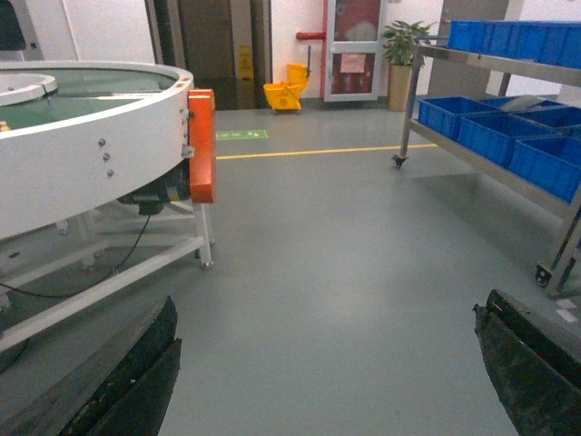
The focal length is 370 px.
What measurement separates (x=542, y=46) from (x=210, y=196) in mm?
1554

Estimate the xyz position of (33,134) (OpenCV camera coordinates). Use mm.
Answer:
(-625, -216, 858)

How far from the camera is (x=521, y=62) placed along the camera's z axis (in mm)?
1647

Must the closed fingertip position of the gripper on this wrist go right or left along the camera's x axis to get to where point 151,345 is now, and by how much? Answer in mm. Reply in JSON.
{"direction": "left", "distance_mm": 42}

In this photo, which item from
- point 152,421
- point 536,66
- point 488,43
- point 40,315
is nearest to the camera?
point 152,421

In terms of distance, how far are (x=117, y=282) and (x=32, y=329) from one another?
0.985 feet

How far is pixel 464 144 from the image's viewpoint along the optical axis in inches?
85.74

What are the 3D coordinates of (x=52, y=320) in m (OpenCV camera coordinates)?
(-0.854, 0.325, 1.264)

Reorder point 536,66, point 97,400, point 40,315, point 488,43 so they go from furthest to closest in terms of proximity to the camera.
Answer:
point 488,43, point 536,66, point 40,315, point 97,400

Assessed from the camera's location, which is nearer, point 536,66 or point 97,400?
point 97,400

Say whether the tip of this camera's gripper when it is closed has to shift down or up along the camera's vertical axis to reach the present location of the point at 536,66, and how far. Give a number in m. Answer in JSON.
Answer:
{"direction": "up", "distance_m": 0.717}

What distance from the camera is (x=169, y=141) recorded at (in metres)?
1.224

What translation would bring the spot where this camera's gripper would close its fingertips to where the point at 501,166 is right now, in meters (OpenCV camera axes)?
(1.039, -0.334, 1.789)

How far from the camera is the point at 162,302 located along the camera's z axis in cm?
9.5

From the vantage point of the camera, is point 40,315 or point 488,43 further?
point 488,43

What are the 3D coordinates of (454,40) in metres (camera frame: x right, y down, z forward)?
(1.005, -1.207, 2.358)

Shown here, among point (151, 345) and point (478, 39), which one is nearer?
point (151, 345)

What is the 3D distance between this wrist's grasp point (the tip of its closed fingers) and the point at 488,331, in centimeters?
4.2

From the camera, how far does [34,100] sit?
1329 millimetres

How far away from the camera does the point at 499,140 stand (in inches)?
74.07

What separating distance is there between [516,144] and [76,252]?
2107 mm

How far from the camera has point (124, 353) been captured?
7.6 cm

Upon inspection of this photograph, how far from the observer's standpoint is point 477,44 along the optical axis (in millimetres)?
2156

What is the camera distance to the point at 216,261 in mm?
1823

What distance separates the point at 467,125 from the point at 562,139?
469 millimetres

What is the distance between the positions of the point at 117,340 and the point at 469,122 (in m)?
2.342

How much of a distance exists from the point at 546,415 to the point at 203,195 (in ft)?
4.538
